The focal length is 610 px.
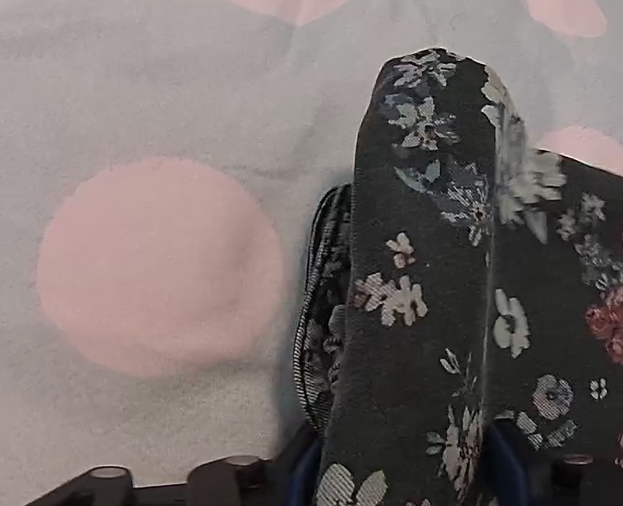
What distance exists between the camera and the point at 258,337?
0.172m

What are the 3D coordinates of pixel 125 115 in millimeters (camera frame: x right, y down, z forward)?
(-63, -46, 196)

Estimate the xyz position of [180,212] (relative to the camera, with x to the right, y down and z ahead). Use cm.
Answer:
(-4.0, -1.2, 18.5)

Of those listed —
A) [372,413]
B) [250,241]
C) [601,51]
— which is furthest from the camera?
[601,51]

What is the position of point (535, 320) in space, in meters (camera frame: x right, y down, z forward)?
(0.069, 0.020, 0.181)

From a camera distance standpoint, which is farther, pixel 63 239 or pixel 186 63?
pixel 186 63

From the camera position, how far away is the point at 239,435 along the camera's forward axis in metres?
0.157

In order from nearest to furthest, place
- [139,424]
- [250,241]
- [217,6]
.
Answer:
[139,424] → [250,241] → [217,6]

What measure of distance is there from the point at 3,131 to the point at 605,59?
1.011 feet

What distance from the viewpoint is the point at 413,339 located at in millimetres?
123

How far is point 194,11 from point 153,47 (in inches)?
1.08

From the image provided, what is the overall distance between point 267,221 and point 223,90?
0.183ft

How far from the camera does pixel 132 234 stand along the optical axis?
0.177 meters

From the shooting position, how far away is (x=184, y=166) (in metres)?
0.193

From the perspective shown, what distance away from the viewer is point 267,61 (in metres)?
0.226

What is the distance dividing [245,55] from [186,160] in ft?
0.184

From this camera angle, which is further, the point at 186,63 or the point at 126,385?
the point at 186,63

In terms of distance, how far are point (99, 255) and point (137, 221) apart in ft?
0.052

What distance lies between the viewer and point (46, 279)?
0.162 metres

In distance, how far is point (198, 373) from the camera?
0.162 meters

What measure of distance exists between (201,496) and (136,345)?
7.5 centimetres

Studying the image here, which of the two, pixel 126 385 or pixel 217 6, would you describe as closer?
pixel 126 385

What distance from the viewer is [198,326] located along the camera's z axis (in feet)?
0.554
